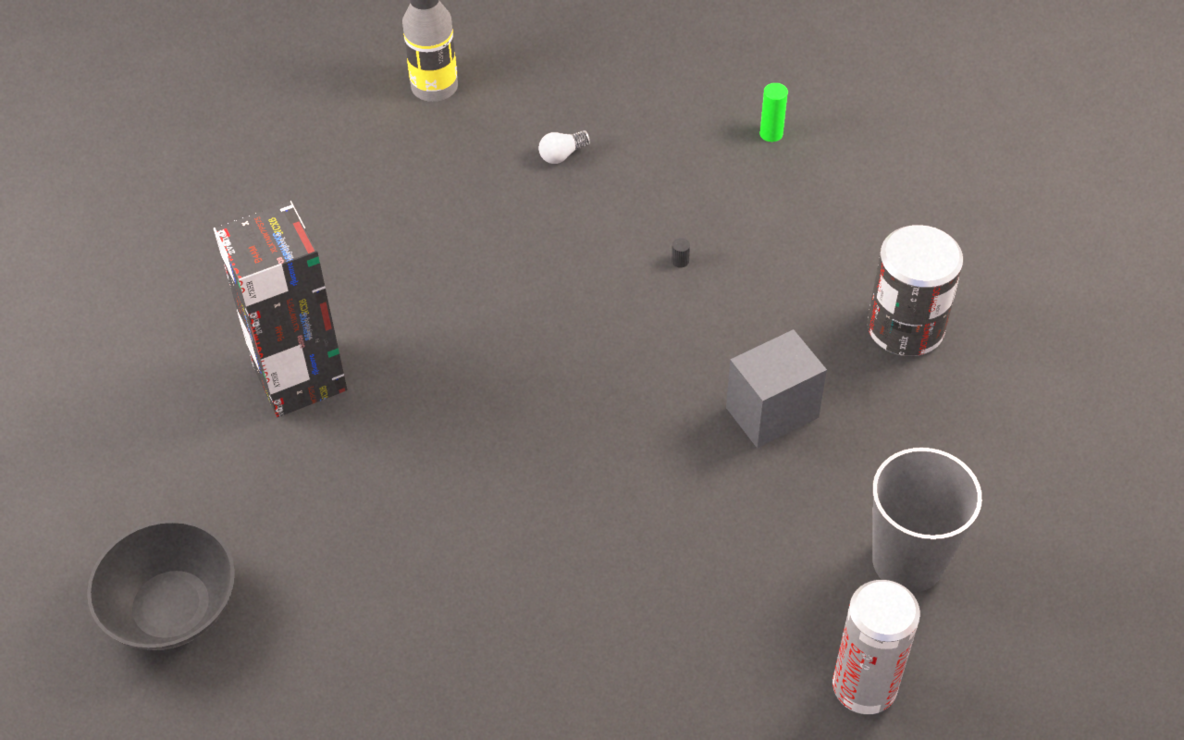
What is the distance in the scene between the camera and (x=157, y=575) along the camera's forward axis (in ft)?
4.742

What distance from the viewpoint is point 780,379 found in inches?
58.21

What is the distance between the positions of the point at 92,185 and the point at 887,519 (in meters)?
0.899

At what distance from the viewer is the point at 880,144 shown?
1.752 meters

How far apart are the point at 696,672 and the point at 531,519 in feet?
0.673

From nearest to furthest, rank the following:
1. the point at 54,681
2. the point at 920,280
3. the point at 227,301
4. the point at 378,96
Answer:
the point at 54,681
the point at 920,280
the point at 227,301
the point at 378,96

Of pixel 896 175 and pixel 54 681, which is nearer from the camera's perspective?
pixel 54 681

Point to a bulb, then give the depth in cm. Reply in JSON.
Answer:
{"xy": [561, 145], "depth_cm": 171.8}

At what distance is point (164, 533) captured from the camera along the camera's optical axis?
1.440m

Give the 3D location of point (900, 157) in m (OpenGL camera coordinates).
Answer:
(0.320, 0.220, -1.740)

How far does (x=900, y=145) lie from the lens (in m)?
1.751

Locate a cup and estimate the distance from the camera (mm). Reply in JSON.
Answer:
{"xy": [922, 508], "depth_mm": 1438}

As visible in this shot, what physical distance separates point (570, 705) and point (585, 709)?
0.013 m

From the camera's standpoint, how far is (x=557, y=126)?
177.3 cm

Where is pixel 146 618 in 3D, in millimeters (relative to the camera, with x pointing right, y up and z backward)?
(-377, -210, -1421)

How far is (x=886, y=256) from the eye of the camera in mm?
1515

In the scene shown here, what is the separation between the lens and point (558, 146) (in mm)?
1716

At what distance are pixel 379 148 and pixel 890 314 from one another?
0.570 meters

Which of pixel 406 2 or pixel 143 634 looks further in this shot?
pixel 406 2
